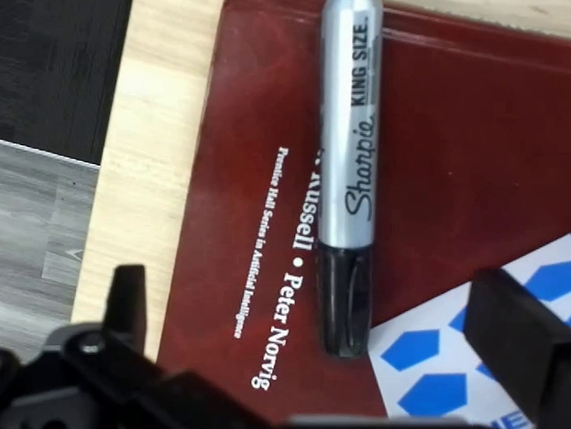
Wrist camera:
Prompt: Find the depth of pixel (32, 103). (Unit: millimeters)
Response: 1095 millimeters

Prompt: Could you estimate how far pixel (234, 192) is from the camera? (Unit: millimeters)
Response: 246 millimeters

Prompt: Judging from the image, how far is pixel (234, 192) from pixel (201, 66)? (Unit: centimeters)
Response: 6.3 centimeters

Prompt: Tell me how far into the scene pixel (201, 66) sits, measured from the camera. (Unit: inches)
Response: 10.5 inches

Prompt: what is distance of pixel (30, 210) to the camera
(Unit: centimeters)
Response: 115.9 centimeters

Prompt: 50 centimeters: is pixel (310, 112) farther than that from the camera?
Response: Nope

